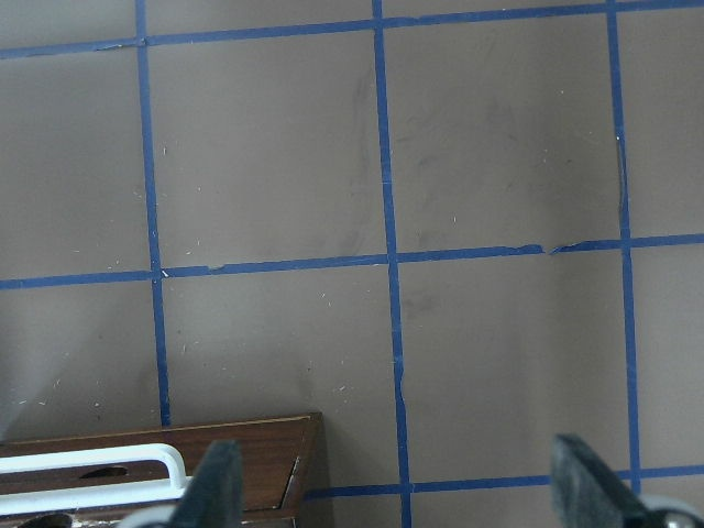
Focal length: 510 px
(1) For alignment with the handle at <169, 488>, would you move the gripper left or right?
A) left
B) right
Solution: A
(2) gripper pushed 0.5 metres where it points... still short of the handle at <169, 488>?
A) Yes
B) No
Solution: B
